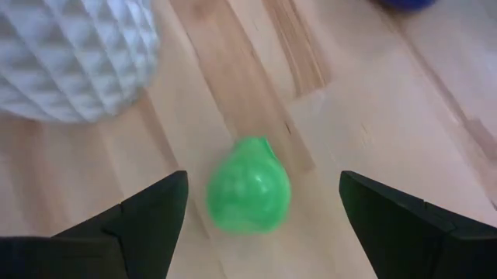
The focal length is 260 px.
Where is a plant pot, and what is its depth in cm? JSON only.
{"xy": [74, 53], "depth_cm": 12.6}
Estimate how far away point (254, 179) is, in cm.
13.3
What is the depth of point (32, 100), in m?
0.134
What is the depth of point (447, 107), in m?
0.167
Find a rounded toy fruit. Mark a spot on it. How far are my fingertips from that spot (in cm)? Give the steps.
Where the fingertips would meet: pixel (272, 182), depth ≈ 10.9 cm
Rounded toy fruit: pixel (248, 196), depth ≈ 13.1 cm
Forward = object depth − fingertip depth = 13.1 − 10.9 = 2.2 cm
Right of the fingertips ≈ -1.0 cm
Down from the fingertips ≈ 1.1 cm
Total distance = √(forward² + right² + down²) = √(2.2² + (-1.0)² + 1.1²) = 2.7 cm
